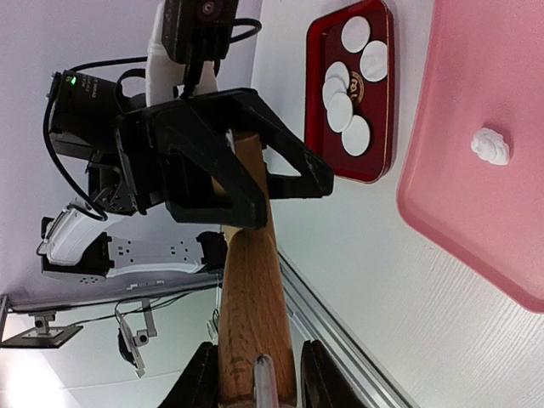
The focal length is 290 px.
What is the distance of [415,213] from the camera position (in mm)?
305

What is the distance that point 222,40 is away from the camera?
153mm

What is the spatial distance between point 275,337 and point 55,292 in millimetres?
888

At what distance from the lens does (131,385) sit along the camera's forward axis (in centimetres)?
153.1

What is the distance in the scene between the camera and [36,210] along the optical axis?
566mm

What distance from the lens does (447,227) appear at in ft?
0.88

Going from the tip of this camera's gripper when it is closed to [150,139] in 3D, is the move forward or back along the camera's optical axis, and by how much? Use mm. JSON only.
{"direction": "forward", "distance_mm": 55}

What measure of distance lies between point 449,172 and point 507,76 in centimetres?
11.6

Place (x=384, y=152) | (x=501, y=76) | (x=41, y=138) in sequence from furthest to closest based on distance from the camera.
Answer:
(x=41, y=138), (x=384, y=152), (x=501, y=76)

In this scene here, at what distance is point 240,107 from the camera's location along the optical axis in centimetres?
15.6

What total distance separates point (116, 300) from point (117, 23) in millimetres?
732

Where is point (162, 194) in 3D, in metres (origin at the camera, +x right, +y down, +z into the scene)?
(-0.066, -0.007, 0.179)

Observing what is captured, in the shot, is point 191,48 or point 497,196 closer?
point 191,48

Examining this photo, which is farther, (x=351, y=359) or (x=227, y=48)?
(x=351, y=359)

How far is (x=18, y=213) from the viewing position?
543 mm

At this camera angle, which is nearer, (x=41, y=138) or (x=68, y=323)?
(x=41, y=138)

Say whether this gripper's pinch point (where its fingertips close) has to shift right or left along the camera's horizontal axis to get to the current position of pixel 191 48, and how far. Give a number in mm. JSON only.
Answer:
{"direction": "left", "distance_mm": 44}

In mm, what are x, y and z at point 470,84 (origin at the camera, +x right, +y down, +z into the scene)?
(199, -117, 220)

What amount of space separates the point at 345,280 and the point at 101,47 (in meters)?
0.65

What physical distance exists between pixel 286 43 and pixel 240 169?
0.49m

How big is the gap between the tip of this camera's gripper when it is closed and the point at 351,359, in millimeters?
388

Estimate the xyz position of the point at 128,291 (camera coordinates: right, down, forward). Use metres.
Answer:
(-0.413, 0.261, 0.792)

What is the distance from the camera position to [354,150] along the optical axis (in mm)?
377

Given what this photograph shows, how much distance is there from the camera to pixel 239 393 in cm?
6.8

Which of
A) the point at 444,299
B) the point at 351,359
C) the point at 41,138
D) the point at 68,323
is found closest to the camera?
the point at 444,299

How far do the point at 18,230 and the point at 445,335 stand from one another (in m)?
0.89

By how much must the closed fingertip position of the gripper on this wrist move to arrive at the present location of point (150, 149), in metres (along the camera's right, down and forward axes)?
(-0.071, -0.084, 0.069)
